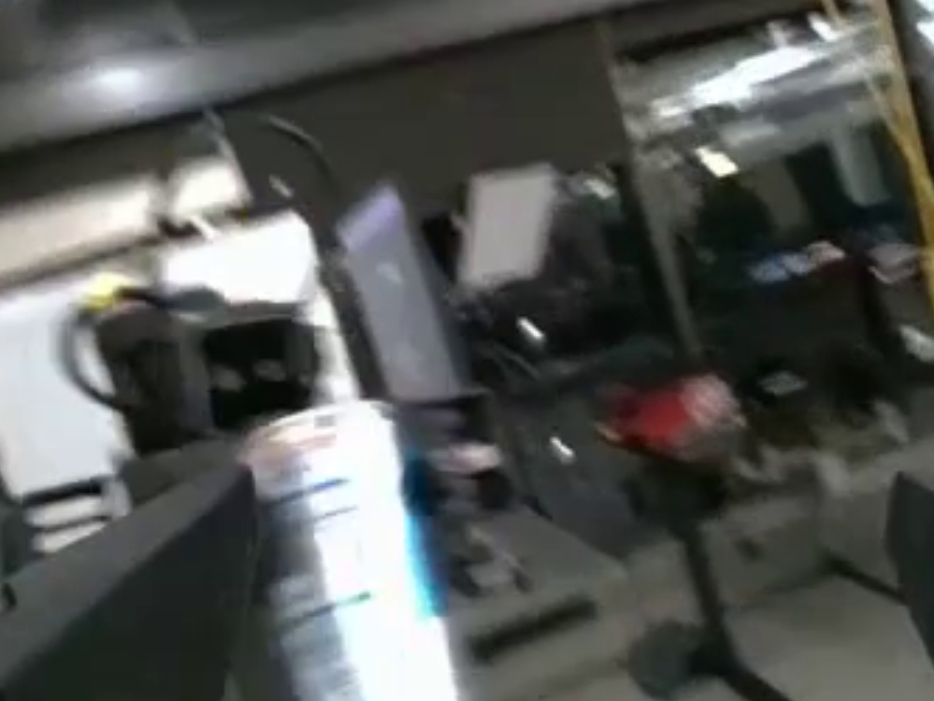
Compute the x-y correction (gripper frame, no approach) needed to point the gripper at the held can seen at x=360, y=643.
left: 0.050m, down: 0.100m
